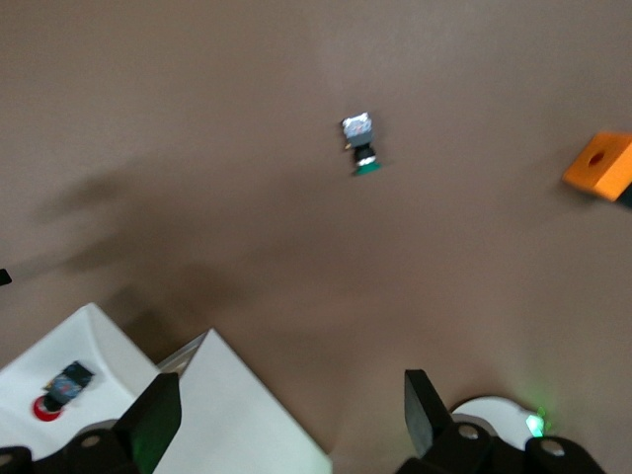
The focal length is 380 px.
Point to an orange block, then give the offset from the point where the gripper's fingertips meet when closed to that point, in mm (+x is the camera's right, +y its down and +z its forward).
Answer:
(601, 165), offset (369, -152, 314)

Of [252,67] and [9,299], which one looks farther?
[9,299]

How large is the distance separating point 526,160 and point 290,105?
341 millimetres

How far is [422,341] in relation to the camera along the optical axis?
64.4 cm

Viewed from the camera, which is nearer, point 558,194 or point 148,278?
point 558,194

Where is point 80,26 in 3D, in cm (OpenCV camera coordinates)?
(-32.4, -29.0, 51.6)

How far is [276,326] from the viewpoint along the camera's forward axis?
0.652m

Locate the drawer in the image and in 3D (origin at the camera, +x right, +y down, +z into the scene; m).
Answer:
(93, 325), at (-0.285, 0.110, 0.480)

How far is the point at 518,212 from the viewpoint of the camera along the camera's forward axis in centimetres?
56.1

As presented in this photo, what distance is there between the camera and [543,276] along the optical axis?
0.591 metres

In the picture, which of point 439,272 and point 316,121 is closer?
point 316,121

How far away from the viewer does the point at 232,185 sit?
57.6 centimetres

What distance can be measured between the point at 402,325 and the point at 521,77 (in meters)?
0.404

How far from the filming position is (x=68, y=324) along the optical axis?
1.607 ft

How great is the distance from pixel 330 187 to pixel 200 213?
8.10 inches

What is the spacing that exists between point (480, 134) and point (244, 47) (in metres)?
0.344

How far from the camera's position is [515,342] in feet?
2.078

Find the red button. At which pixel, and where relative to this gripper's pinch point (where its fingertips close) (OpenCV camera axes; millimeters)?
(57, 390), offset (-336, 143, 340)

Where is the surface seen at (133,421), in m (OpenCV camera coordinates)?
(-0.056, 0.055, 0.115)

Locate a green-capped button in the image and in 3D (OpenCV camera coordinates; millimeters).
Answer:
(360,144), at (58, -127, 519)

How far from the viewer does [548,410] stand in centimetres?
67.2
